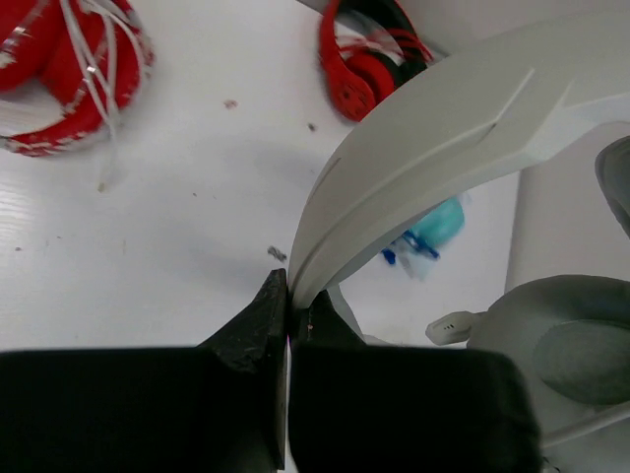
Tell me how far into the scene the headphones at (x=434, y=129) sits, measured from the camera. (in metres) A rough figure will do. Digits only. 0.08
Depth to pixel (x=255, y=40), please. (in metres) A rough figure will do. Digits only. 0.44
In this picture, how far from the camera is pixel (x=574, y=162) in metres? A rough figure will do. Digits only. 0.74
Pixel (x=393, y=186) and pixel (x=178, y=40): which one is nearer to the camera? pixel (x=393, y=186)
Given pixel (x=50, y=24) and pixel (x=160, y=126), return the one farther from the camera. pixel (x=160, y=126)
